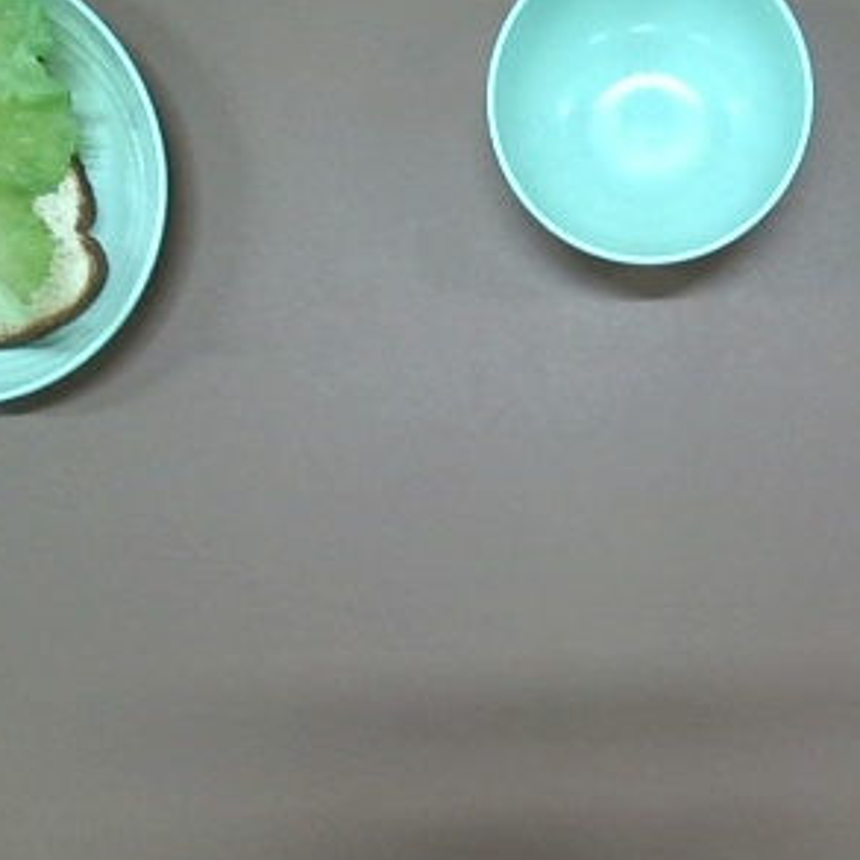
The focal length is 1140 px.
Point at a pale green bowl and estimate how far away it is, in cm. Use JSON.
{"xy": [647, 68], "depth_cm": 51.5}
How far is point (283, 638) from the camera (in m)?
0.548
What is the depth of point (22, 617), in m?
0.546
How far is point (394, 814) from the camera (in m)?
0.558
